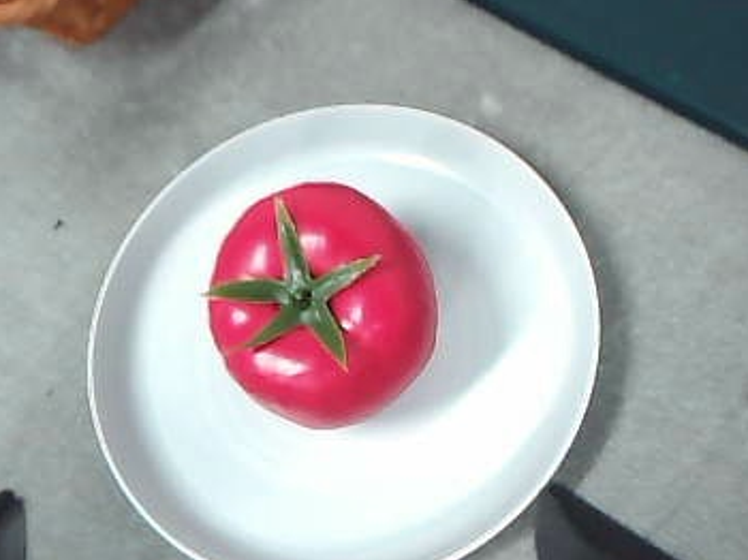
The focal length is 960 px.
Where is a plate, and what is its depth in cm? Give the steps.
Pixel: (477, 443)
Edges: (88, 350), (597, 350)
Apparent size = 597 − 88 = 509 px
Actual size ≈ 18.4 cm
Distance from the camera = focal length × actual size ÷ apparent size = 960 × 18.4 ÷ 509 = 34.7 cm
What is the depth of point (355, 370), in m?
0.294
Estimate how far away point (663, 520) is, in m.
0.304
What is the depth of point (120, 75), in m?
0.440
